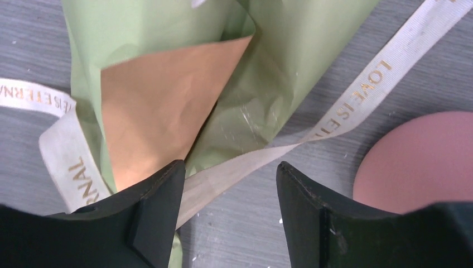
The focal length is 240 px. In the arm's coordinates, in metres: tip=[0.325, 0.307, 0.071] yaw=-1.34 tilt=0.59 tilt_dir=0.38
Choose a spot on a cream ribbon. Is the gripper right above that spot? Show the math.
Cream ribbon: pixel (73, 170)
Where the gripper would land: (229, 162)
Offset right in the image ~ -0.101 m
Offset up in the image ~ -0.005 m
Image right, in the arm's axes = (cos(yaw), sin(yaw)) = (cos(-1.34), sin(-1.34)) = (0.229, -0.973)
Image up, in the arm's axes = (-sin(yaw), cos(yaw)) = (0.973, 0.229)
Move = offset right * image right + offset up * image up = -0.101 * (0.229, -0.973) + (-0.005) * (0.973, 0.229) = (-0.028, 0.097) m
New position = tip + move = (0.325, 0.307) + (-0.028, 0.097) = (0.297, 0.404) m
Distance to move = sqrt((-0.028)**2 + 0.097**2) = 0.101 m
Lined up (within 0.02 m)? 0.101 >= 0.02, so no
